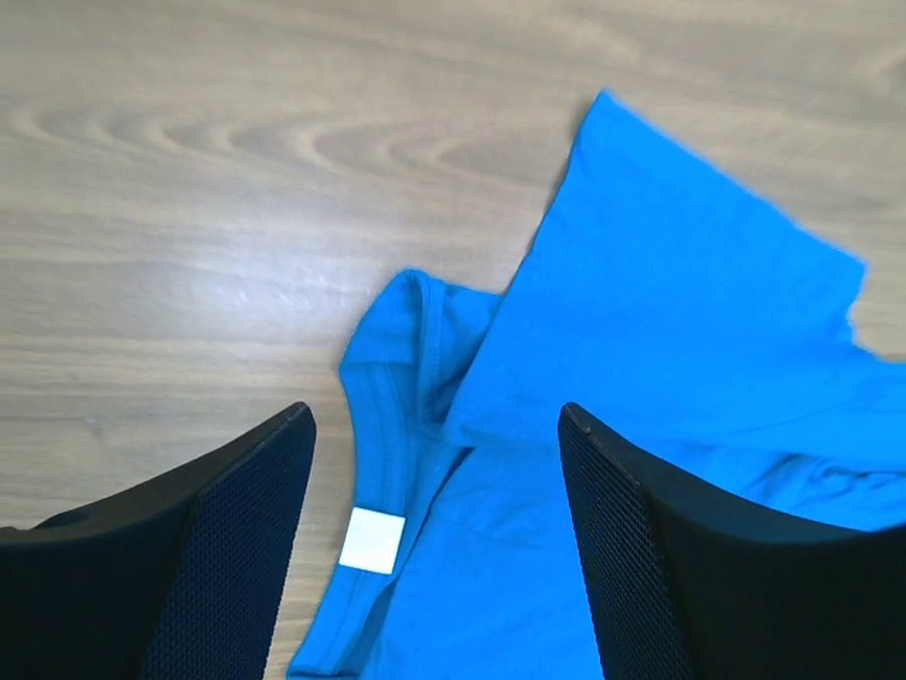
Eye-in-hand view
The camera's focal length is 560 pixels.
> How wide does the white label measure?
Roughly 0.9 inches.
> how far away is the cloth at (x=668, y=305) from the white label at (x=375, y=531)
Roughly 7.0 inches.
